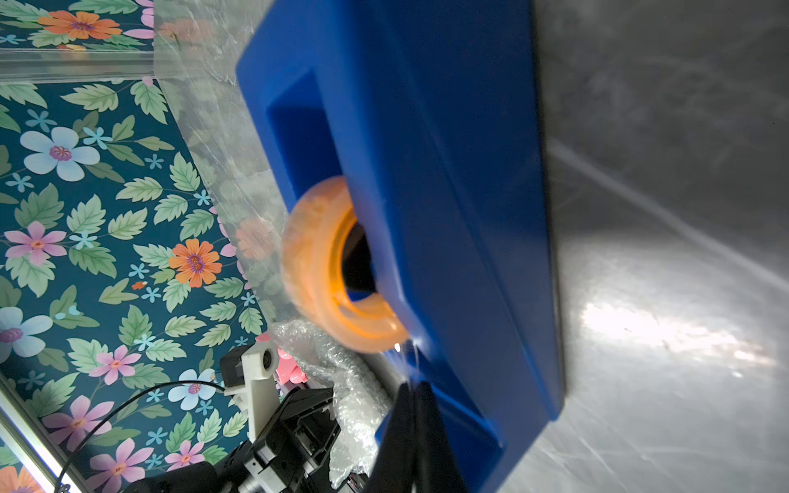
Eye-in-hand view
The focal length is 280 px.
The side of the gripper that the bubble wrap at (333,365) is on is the left.
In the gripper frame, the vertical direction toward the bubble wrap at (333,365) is down.
